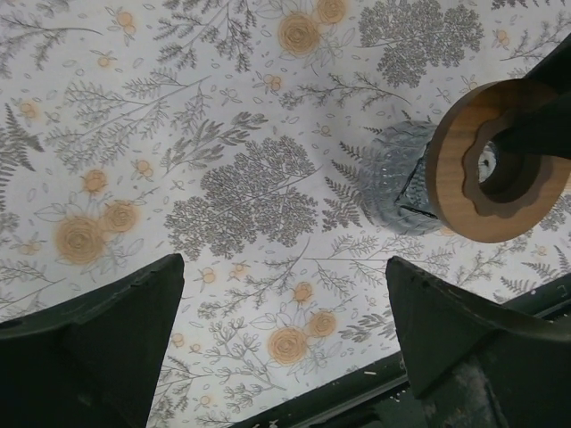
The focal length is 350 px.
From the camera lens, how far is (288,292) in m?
0.345

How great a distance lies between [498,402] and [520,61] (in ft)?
1.335

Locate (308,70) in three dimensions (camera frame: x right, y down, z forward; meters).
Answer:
(0.021, -0.140, 0.333)

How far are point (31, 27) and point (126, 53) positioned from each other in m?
0.079

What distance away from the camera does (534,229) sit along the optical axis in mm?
376

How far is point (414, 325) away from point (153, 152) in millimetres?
280

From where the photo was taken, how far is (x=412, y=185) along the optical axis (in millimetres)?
257

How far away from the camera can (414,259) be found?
0.360m

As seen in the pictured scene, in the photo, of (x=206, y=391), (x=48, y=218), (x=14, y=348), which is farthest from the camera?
(x=206, y=391)

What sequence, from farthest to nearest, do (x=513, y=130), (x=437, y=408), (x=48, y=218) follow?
(x=48, y=218) → (x=513, y=130) → (x=437, y=408)

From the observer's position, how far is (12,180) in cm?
30.5

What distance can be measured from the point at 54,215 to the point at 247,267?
181mm

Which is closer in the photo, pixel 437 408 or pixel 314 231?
pixel 437 408

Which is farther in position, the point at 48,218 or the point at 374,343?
the point at 374,343

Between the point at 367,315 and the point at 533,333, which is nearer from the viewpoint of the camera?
the point at 533,333

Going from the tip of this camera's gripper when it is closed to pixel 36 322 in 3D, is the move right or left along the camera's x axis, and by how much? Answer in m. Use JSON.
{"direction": "left", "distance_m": 0.052}

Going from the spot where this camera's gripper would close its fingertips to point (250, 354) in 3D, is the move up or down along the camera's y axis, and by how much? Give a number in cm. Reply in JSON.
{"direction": "down", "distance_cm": 11.7}

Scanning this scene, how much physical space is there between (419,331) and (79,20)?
36.3cm

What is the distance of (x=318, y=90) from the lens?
335mm

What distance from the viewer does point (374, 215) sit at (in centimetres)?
35.1

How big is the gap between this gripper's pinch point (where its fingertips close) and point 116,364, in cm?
7.5

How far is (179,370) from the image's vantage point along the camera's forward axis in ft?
1.103

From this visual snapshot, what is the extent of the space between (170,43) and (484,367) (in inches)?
13.43

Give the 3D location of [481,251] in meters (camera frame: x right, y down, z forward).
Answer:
(0.208, 0.037, 0.370)

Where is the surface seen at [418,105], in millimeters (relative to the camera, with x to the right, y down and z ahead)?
(133, -113, 349)

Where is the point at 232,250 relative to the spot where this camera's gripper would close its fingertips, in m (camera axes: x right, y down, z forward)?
(-0.050, 0.012, 0.186)

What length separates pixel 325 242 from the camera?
1.136 feet
